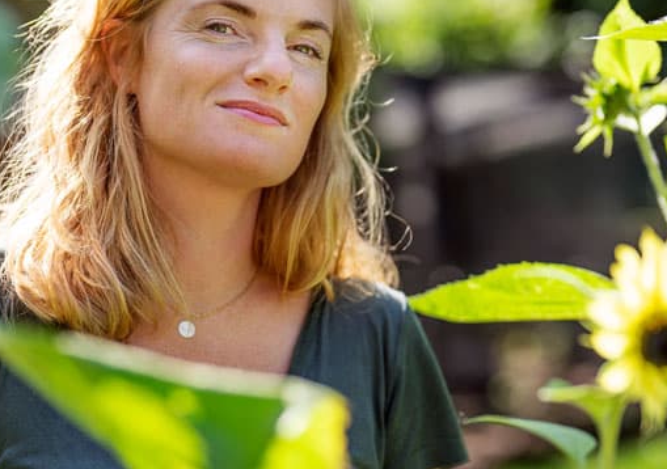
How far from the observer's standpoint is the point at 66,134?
1.37 m

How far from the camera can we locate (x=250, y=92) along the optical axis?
1216mm

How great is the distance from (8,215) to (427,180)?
184 inches

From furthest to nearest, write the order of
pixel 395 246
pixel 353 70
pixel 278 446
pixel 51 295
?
pixel 395 246 → pixel 353 70 → pixel 51 295 → pixel 278 446

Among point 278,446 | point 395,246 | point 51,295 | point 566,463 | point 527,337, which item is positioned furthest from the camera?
point 527,337

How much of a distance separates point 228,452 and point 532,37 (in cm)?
775

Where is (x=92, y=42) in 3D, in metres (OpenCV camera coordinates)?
(-0.24, -0.19, 1.37)

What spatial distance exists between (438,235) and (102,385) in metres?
5.81

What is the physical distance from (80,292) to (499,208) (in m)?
5.71

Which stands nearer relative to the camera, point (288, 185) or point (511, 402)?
point (288, 185)

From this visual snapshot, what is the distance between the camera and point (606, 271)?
6410 mm

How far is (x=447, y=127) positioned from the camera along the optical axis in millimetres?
6205

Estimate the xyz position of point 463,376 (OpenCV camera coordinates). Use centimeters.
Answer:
(57, 63, 611)

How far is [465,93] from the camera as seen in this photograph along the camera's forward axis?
6.23m

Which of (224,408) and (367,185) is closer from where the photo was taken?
(224,408)

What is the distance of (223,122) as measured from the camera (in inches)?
47.7

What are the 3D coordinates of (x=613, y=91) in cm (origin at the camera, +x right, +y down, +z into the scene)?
(21, -11, 104)

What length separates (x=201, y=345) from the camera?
1.30m

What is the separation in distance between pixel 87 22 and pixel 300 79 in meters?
0.24

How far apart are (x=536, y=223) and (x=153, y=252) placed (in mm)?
5556

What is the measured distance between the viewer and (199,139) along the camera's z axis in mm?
1220

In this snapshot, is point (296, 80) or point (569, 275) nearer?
point (569, 275)

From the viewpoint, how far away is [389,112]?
6.00 meters
